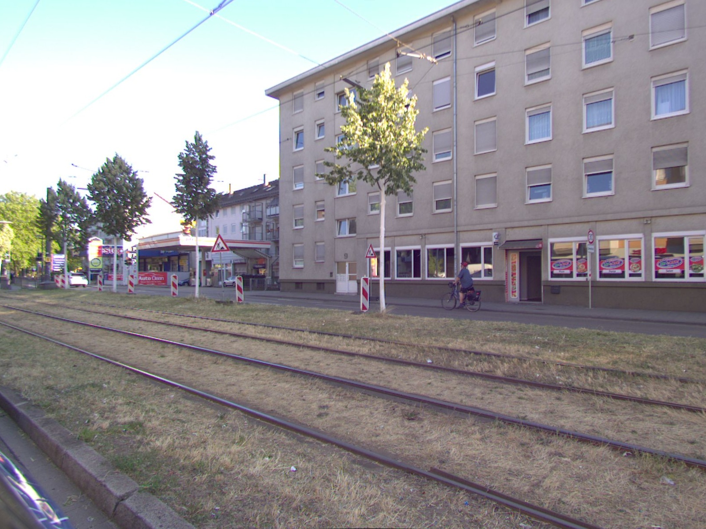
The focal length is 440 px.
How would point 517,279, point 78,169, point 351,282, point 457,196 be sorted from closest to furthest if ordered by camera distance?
1. point 78,169
2. point 517,279
3. point 457,196
4. point 351,282

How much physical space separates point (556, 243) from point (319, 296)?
47.7 feet

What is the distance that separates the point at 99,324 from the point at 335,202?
695 inches

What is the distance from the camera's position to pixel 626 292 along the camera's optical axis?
56.6 ft

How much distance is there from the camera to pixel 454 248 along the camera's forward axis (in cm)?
2266

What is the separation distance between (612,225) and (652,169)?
8.14 feet

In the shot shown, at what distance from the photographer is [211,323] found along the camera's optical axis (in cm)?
1310

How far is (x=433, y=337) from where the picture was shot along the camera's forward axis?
946 centimetres

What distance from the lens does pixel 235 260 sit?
2580 inches

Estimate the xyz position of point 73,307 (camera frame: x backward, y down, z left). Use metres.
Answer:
(-20.69, 1.90, 12.75)

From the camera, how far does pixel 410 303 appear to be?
22.1 metres

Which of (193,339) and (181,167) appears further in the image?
(181,167)

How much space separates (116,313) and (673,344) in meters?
17.5

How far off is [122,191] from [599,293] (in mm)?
26208

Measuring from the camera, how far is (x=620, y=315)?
15.3m

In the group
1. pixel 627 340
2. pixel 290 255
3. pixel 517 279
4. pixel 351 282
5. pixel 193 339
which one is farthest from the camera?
pixel 290 255

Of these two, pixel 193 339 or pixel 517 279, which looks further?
pixel 517 279

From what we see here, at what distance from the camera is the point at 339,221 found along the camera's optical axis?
1140 inches

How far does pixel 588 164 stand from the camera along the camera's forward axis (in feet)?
60.2

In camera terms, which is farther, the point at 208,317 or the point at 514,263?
the point at 514,263

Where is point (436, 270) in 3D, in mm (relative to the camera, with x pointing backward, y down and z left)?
(-29421, 403, -5630)

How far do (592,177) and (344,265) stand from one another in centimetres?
1551

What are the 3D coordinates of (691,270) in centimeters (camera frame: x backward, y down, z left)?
(-1590, 23, -1268)
